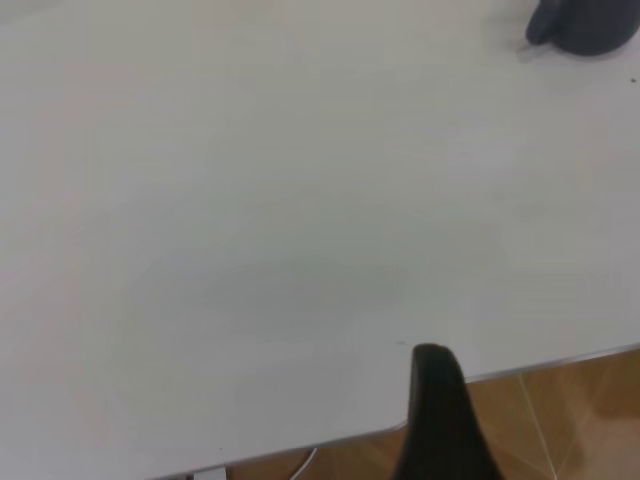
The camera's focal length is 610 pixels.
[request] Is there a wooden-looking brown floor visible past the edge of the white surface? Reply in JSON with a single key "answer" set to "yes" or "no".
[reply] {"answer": "yes"}
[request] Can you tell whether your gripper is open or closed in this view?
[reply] No, only one dark finger-like part is visible at the bottom edge, so I can't tell whether the gripper is open or closed.
[request] Need the closer of the point at (355, 135) and the point at (508, 317) to the camera.
[reply] The point at (508, 317)
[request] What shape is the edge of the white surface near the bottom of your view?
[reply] It is a straight line that runs at a slight slant.
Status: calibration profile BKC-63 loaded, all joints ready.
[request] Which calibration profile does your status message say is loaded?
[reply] BKC-63
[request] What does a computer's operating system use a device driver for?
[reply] Communicating with a hardware device
